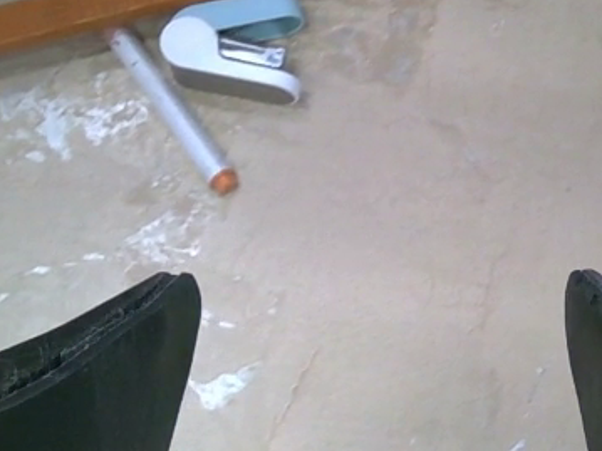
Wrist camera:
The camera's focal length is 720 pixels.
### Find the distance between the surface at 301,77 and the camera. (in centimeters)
36.1 centimeters

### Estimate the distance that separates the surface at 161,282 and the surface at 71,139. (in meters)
0.236 meters

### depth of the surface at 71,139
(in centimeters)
35.5 centimeters

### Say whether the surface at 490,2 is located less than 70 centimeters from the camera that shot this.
yes

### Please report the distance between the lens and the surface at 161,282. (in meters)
0.138 meters

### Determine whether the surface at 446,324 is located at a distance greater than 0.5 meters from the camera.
no

